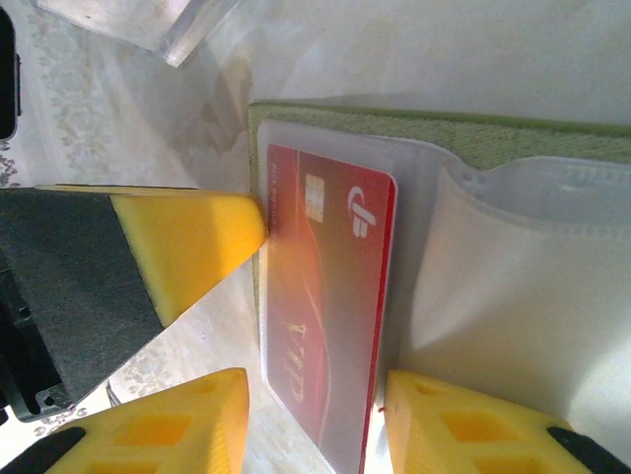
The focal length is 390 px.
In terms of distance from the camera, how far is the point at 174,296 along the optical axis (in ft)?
0.32

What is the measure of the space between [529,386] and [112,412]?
7.5 centimetres

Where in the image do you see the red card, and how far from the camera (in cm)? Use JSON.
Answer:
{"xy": [325, 297], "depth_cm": 10.0}

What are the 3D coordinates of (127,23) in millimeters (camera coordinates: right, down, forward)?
(-66, -76, 134)

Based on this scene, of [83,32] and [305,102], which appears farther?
[83,32]

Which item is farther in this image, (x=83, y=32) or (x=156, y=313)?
(x=83, y=32)

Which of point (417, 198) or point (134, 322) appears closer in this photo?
point (417, 198)

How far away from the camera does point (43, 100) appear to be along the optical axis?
43.5cm

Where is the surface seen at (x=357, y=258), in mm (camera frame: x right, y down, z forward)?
(9, 4, 86)

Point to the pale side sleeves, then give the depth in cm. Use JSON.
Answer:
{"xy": [532, 286], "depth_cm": 6.2}

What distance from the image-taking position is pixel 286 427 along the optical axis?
161mm

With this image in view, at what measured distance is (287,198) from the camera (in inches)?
4.18

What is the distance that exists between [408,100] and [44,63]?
43.8 centimetres

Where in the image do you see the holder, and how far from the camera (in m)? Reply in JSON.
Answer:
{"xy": [444, 120], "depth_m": 0.074}

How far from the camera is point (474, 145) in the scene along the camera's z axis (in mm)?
68

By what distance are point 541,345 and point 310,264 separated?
2.22 inches

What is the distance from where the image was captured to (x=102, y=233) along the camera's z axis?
0.09 metres

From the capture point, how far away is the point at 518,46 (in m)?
0.06

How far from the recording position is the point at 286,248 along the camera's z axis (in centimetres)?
11.2

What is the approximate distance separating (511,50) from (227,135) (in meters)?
0.10
